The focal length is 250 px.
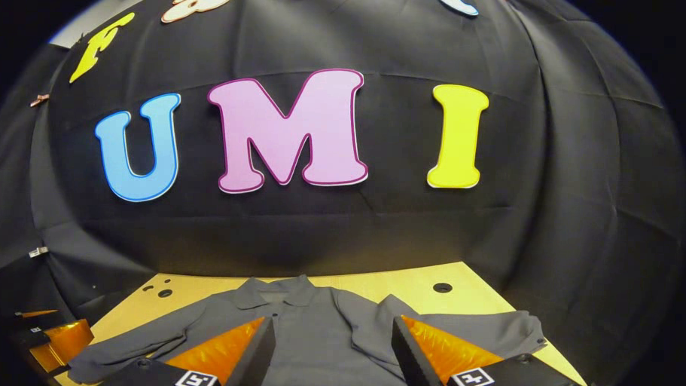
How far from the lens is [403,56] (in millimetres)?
517

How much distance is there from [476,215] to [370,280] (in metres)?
0.400

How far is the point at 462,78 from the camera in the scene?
547 millimetres

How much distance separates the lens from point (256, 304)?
52.6 cm

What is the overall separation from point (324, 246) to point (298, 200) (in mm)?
164

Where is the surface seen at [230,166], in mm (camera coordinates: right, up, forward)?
(-275, 78, 544)

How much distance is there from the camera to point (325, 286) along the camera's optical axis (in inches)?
25.47

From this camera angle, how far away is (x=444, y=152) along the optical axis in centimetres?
59.5

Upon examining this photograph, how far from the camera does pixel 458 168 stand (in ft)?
2.000

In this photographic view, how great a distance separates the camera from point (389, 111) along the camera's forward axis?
0.555 metres

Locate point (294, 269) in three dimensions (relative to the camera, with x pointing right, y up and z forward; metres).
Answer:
(-0.141, -0.250, 0.655)

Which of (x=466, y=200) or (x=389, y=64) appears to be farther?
(x=466, y=200)

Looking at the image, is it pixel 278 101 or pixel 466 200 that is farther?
pixel 466 200

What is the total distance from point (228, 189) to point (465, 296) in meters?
0.703

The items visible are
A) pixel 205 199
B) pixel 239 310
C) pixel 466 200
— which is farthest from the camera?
pixel 466 200

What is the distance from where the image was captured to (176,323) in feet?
1.302

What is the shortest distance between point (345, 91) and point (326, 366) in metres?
0.659

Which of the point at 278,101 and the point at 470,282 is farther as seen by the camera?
the point at 470,282

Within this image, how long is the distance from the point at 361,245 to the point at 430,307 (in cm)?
27.1

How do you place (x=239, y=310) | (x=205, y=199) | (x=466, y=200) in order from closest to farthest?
(x=239, y=310)
(x=205, y=199)
(x=466, y=200)

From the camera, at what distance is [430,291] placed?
589mm

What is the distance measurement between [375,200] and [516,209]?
0.522 m

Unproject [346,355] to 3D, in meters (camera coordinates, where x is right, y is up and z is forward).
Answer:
(0.011, -0.348, 0.362)
